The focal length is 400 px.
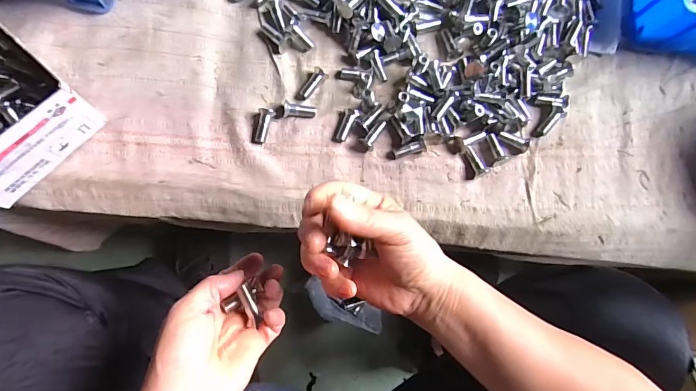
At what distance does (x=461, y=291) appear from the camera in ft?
0.913

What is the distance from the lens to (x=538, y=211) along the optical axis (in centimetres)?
44.2

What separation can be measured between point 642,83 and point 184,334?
559 millimetres

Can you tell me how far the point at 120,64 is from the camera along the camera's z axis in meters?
0.421

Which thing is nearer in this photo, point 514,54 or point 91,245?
point 514,54

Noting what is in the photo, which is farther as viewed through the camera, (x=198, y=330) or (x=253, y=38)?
(x=253, y=38)

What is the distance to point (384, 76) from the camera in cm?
44.8

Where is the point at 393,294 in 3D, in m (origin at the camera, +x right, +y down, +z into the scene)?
(0.033, 0.071, 0.284)

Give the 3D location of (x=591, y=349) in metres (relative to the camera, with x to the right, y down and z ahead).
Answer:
(0.172, 0.109, 0.284)

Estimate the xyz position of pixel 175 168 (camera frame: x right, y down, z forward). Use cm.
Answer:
(-17.9, -2.8, 41.2)

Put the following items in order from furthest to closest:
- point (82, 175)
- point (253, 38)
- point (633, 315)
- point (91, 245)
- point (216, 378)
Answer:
point (91, 245), point (253, 38), point (82, 175), point (633, 315), point (216, 378)

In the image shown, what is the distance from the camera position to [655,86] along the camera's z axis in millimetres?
482

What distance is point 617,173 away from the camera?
46.1cm

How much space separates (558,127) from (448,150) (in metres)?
0.137

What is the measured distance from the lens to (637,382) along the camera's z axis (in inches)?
10.57

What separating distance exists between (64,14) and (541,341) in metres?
0.561

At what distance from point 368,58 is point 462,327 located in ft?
1.003

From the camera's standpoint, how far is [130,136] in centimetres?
41.6

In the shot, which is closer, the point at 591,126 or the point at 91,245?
the point at 591,126

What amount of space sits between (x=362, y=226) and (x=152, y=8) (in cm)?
37.1

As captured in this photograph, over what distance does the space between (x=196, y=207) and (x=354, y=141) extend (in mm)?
182

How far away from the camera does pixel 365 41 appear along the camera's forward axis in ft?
1.473

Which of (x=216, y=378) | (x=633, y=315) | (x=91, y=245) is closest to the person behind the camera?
(x=216, y=378)
